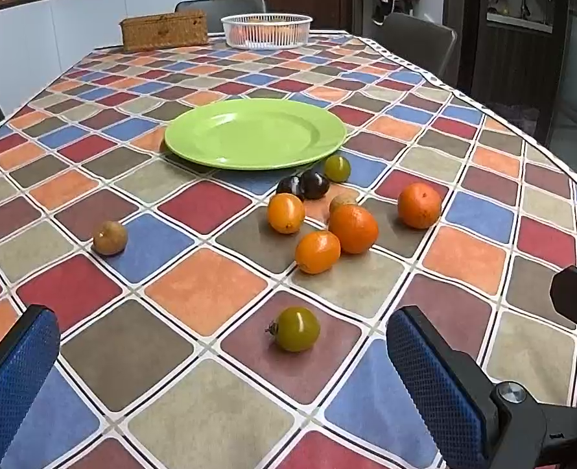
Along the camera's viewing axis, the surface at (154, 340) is 24 cm out.
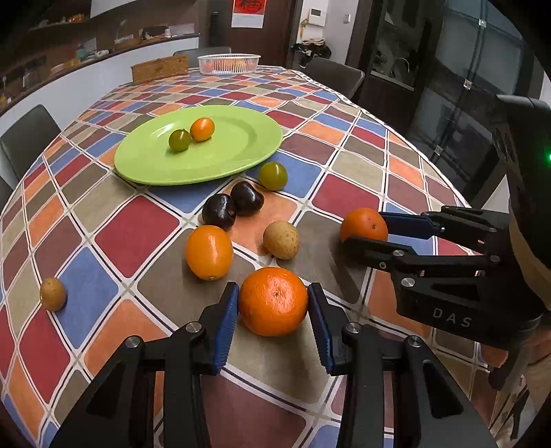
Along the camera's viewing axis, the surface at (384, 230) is 15 cm out.
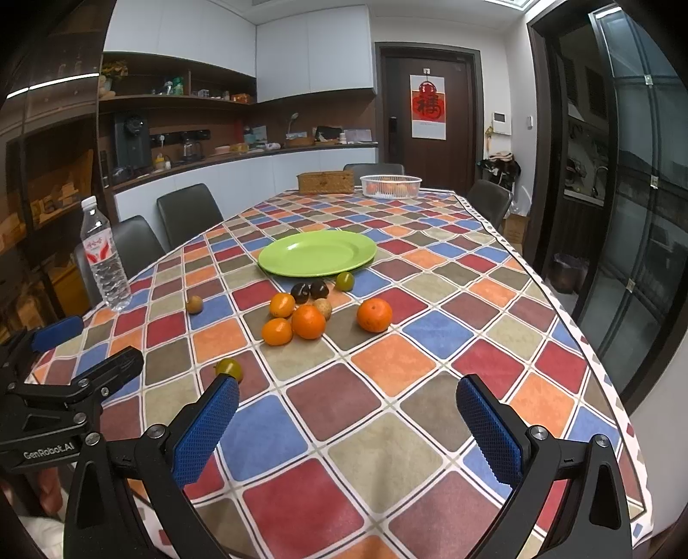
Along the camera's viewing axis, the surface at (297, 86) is 165 cm out.
